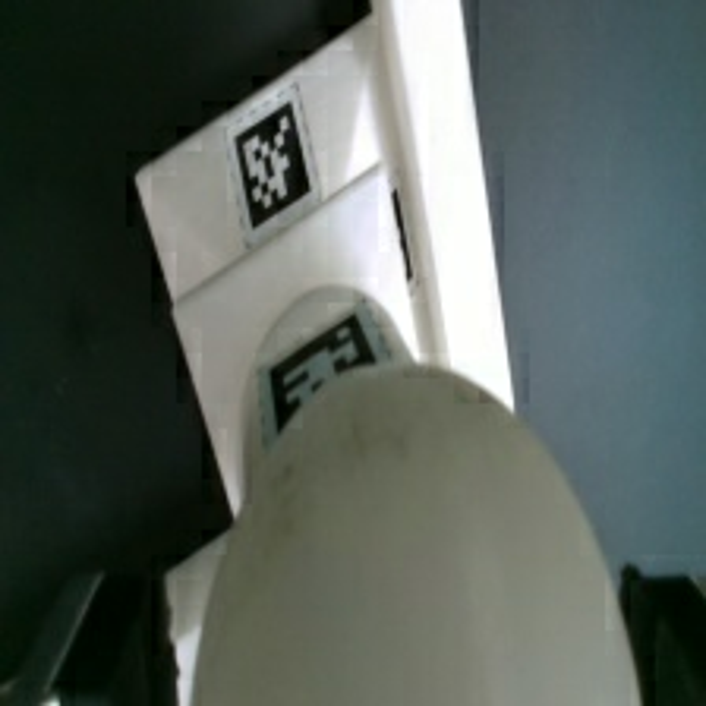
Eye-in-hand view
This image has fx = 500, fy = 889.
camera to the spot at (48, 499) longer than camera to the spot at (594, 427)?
No

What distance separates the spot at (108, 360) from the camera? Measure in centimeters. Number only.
18.1

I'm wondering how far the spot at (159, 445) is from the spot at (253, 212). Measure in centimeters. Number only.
7.0

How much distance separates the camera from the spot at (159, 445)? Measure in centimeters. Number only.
19.1

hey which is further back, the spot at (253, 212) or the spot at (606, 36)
spot at (606, 36)

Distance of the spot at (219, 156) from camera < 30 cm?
Yes

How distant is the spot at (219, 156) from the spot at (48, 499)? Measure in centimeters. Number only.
10.0

